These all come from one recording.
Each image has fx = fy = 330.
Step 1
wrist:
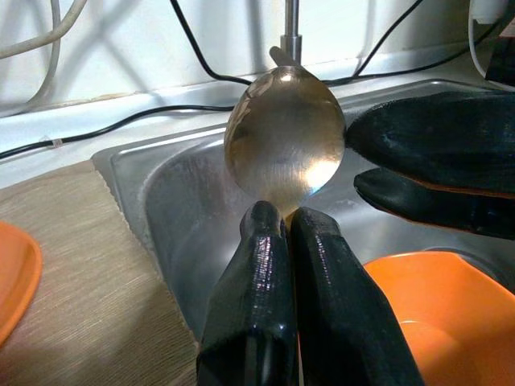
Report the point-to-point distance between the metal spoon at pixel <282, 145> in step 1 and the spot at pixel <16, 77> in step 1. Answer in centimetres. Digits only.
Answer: 37.9
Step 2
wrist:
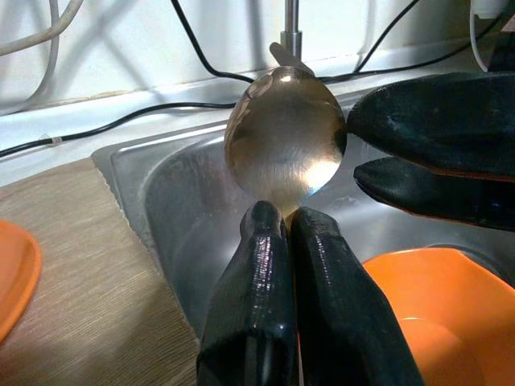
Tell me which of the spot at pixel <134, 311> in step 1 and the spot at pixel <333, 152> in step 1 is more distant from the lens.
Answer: spot at pixel <134, 311> in step 1
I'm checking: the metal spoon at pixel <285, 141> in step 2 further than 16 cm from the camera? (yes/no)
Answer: No
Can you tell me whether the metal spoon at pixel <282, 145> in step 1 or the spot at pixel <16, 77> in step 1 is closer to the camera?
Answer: metal spoon at pixel <282, 145> in step 1
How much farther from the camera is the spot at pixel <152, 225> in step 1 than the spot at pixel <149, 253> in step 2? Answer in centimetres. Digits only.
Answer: 7.1
